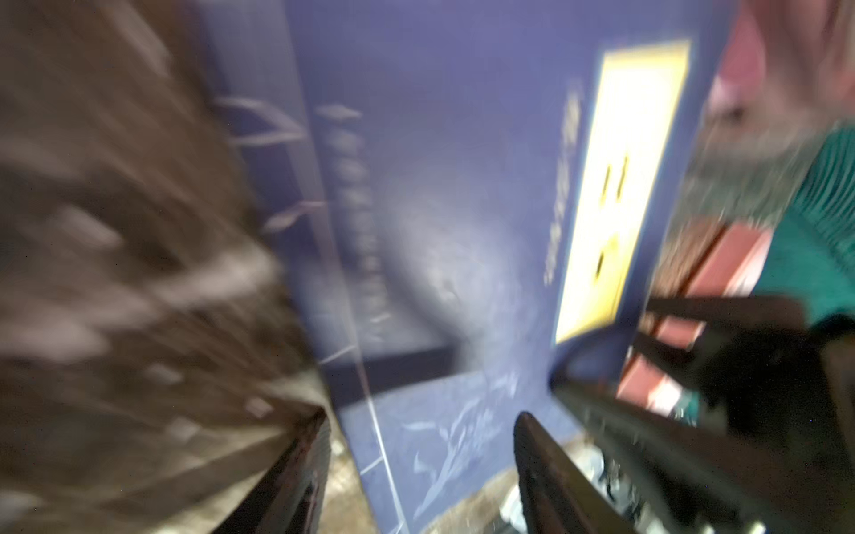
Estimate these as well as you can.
how to center the jaws on the yellow label at column 621, row 196? left or right, up or down, how much
Say it as you would aloud. -> Three inches to the right; two inches up.
